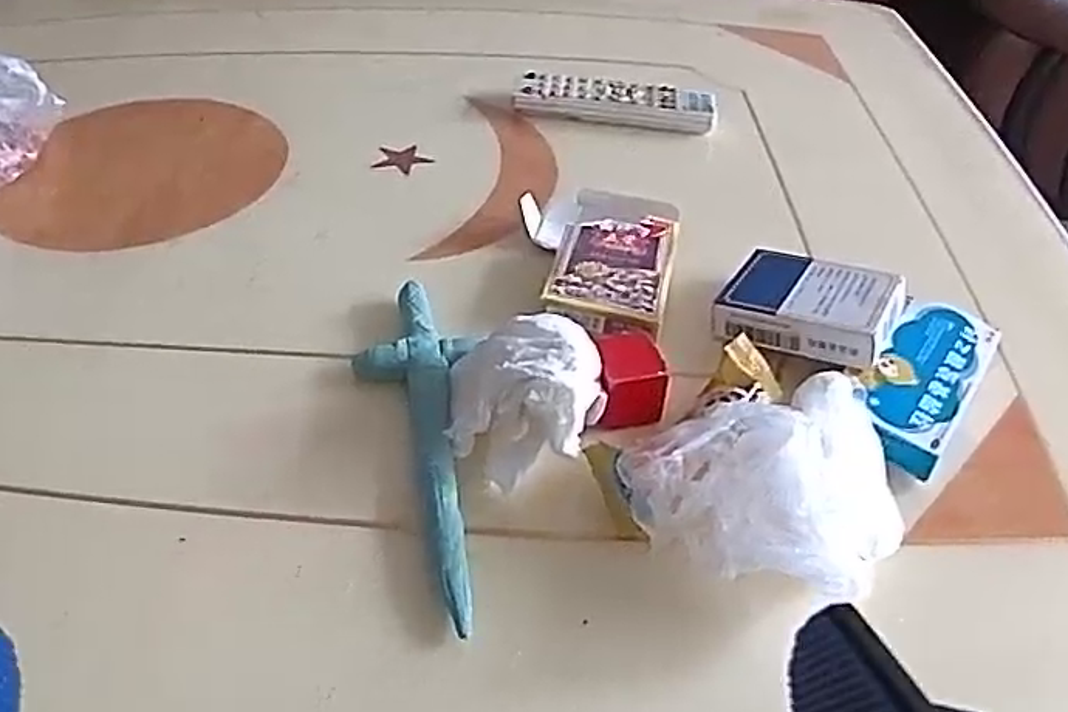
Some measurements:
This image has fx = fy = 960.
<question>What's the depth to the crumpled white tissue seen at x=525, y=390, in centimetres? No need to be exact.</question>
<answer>Its depth is about 38 cm.</answer>
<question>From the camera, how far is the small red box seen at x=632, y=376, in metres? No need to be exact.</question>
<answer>Maybe 0.41 m.</answer>
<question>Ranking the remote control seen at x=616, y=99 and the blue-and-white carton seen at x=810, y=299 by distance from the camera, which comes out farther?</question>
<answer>The remote control, I'd say.</answer>
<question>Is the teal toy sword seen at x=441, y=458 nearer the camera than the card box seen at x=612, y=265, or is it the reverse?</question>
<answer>That would be the teal toy sword.</answer>
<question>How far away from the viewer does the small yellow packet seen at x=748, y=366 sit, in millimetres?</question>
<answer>It's roughly 421 mm from the lens.</answer>
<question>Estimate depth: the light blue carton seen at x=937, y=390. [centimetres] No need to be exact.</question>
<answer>It's about 40 cm away.</answer>
